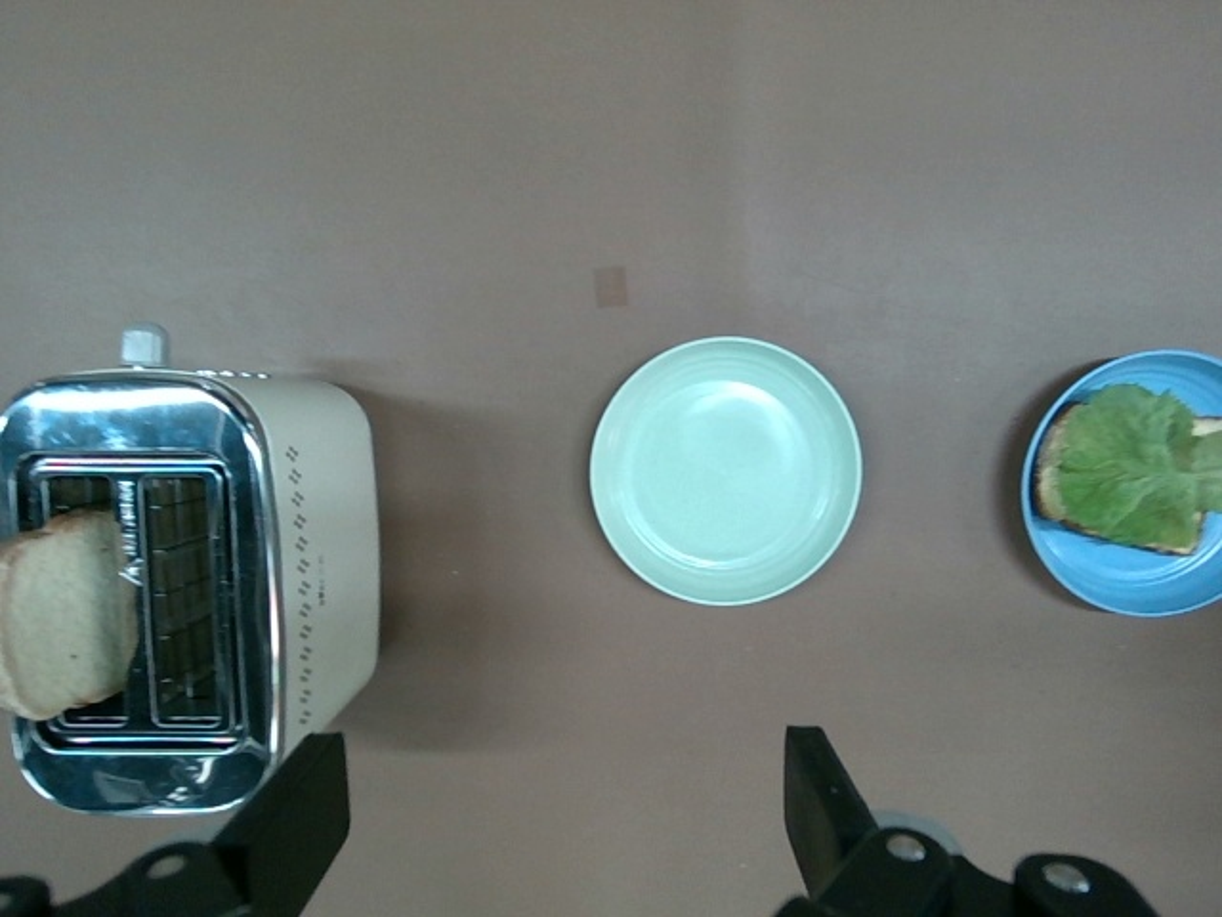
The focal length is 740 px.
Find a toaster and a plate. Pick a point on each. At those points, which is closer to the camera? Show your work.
Toaster: at (231, 476), depth ≈ 39.2 cm
Plate: at (728, 449), depth ≈ 56.0 cm
Compare the depths: 39.2 < 56.0
Closer to the camera: toaster
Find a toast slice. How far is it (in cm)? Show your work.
Location: (69, 635)
Edges: (68, 512), (68, 707)
Span in pixels = 707 − 512 = 195 px
Physical span ≈ 10.3 cm
Depth = focal length × physical span / span in pixels = 740 × 10.3 / 195 = 39.1 cm
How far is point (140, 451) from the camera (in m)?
0.390
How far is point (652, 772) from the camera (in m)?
0.592
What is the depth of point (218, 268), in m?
0.563
